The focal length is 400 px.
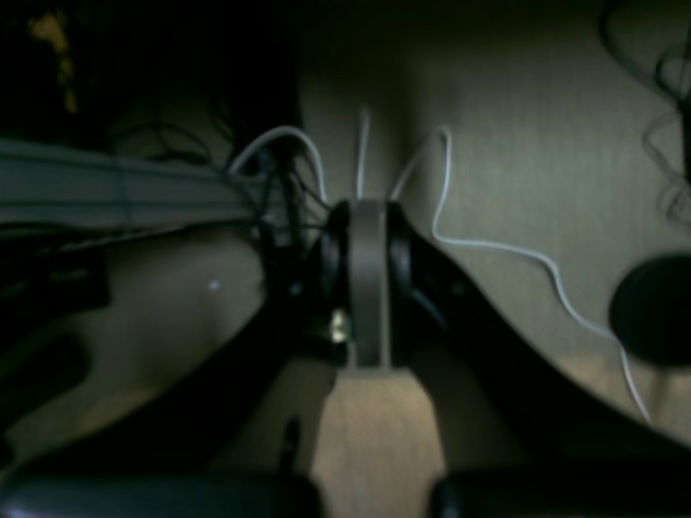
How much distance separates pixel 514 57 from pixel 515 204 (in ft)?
0.468

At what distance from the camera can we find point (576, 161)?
375 mm

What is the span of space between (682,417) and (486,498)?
0.549m

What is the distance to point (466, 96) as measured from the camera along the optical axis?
0.382m

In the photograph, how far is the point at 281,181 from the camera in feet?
1.361

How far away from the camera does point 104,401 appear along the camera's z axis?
18.70 inches

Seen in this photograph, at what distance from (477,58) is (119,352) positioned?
49.1cm

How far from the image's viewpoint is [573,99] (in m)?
0.367

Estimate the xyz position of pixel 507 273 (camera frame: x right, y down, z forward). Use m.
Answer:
(0.173, 0.015, 0.407)

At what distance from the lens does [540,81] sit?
369 mm

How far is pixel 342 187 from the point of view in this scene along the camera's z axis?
0.413 meters

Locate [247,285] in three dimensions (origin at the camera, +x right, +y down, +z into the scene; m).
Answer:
(-0.101, 0.028, 0.425)

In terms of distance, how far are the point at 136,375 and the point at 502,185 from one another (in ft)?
1.473

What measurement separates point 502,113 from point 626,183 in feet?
0.469

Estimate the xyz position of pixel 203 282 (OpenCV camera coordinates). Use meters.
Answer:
(-0.149, 0.025, 0.432)

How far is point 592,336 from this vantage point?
15.88 inches

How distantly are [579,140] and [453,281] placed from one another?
0.376 meters

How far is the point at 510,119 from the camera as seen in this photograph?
0.379 meters
